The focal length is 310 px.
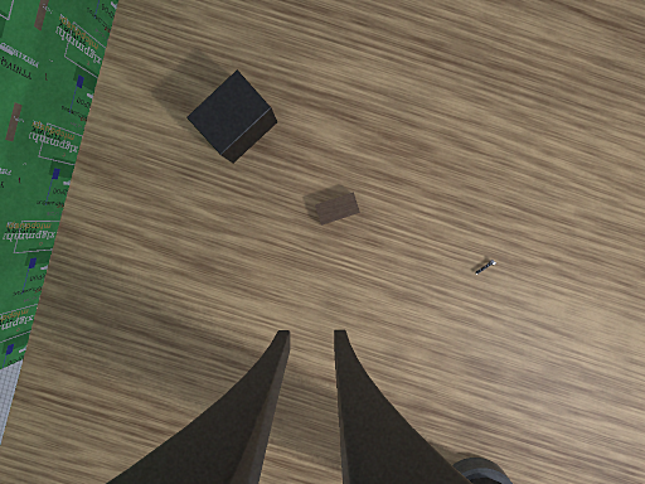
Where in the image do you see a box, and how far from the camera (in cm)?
[233,117], 31.5 cm

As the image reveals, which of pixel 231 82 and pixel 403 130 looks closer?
pixel 231 82

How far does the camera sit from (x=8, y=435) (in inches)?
15.09

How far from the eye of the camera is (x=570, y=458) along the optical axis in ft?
1.26

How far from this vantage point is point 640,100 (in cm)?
36.0

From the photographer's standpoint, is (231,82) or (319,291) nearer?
(231,82)

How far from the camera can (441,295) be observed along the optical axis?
1.224 feet

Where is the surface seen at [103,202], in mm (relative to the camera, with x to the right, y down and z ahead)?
(-258, -47, 367)

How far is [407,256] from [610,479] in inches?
14.89

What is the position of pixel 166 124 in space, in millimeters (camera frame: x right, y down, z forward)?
(-181, -137, 362)

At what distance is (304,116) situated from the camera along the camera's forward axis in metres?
0.36

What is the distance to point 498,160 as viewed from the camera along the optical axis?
14.33 inches

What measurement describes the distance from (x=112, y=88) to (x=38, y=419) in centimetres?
40.9

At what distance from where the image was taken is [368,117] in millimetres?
361

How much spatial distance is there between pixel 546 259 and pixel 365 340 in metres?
0.24

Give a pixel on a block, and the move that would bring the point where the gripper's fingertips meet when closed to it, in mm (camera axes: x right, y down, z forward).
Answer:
(336, 208), offset (21, -85, 204)

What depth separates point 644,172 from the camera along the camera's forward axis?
0.36 metres

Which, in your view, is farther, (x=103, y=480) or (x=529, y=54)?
(x=103, y=480)

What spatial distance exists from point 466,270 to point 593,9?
0.33m
